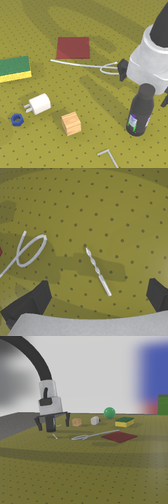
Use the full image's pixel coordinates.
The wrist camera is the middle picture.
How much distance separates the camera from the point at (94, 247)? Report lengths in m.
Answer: Approximately 0.137 m
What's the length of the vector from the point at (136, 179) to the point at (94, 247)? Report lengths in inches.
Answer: Approximately 4.4 in
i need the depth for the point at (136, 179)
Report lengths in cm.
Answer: Approximately 11.8 cm
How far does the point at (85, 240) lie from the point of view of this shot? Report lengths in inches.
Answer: Approximately 5.5 in
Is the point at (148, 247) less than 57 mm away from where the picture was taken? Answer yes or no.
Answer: No
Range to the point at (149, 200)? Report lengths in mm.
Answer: Approximately 116 mm
